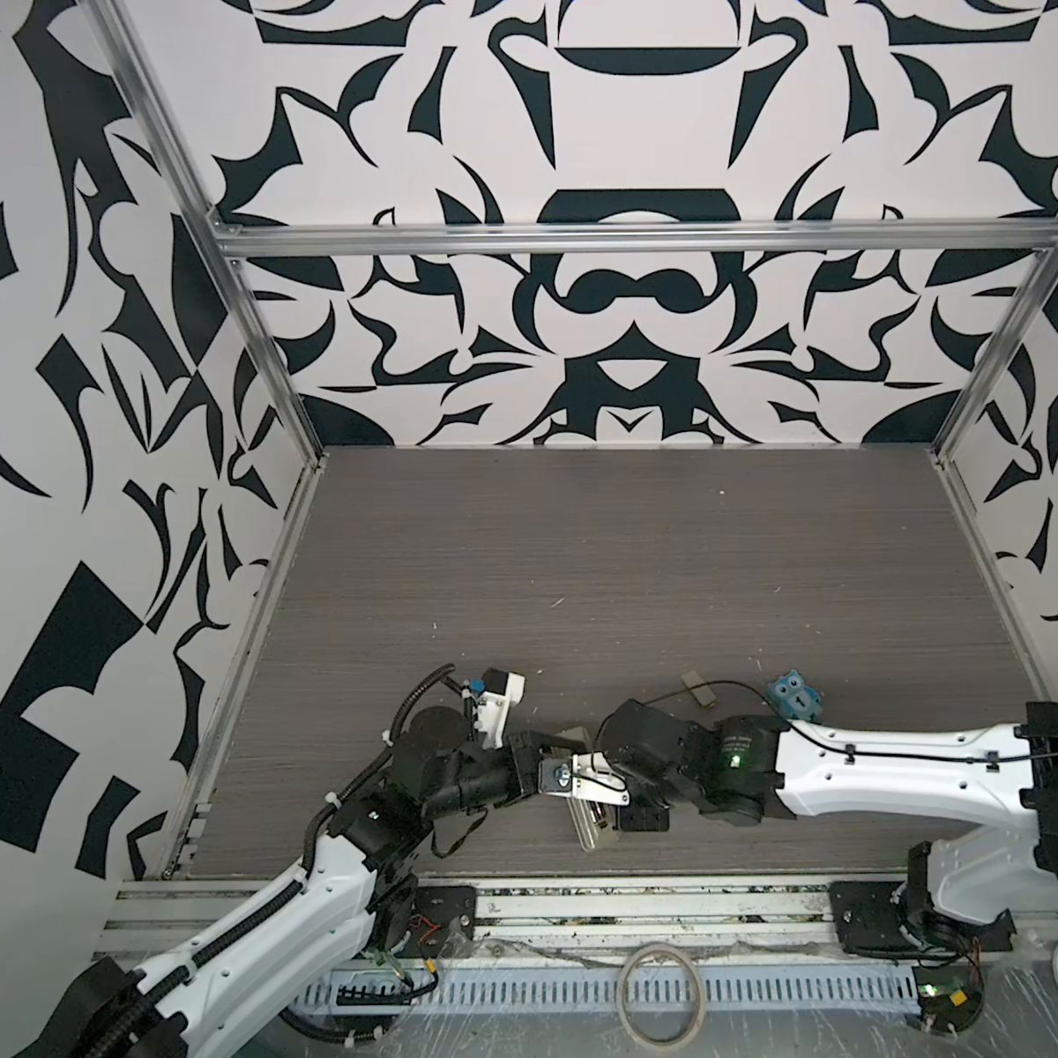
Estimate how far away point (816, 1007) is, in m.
0.707
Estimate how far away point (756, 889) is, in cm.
78.8
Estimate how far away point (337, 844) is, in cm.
59.8
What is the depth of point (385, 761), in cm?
65.1
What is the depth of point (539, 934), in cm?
74.9
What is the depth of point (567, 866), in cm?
80.2
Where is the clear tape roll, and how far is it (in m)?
(701, 998), 0.694 m
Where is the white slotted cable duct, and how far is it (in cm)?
(826, 987), 72.1 cm
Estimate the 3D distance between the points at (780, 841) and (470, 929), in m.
0.376
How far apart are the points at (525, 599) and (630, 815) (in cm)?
43.3
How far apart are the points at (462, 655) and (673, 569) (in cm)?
35.0
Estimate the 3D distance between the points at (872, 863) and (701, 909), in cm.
21.4
